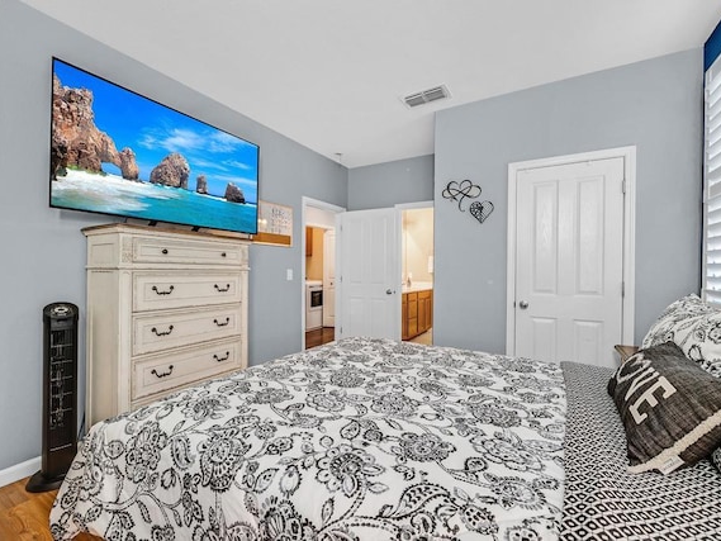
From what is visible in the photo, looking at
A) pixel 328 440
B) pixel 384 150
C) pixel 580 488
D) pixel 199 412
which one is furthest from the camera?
pixel 384 150

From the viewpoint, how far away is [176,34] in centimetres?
224

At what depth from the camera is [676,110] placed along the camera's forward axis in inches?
96.3

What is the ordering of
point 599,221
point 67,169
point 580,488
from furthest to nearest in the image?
point 599,221, point 67,169, point 580,488

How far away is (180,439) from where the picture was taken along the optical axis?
102 cm

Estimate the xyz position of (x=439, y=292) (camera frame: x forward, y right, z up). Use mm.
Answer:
(3284, 744, -201)

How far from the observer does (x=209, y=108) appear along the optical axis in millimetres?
3036

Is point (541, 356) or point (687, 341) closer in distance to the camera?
point (687, 341)

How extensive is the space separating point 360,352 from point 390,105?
7.54 ft

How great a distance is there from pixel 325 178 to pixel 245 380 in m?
3.46

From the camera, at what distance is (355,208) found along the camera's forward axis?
16.3ft

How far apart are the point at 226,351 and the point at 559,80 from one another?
11.1 feet

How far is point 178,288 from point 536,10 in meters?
2.78

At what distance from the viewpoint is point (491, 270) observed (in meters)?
3.06

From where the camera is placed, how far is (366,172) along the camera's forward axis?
4.89 meters

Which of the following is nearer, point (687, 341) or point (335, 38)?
point (687, 341)

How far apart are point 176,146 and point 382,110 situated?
71.1 inches

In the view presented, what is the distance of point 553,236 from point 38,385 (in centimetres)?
367

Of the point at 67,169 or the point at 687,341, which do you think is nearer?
the point at 687,341

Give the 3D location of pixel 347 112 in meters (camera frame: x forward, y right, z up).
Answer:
(3.30, -0.12, 1.51)

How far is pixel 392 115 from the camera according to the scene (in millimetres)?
3365

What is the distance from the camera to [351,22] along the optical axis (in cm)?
211

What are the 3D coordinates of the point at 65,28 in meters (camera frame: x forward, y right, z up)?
(2.13, -1.81, 1.49)
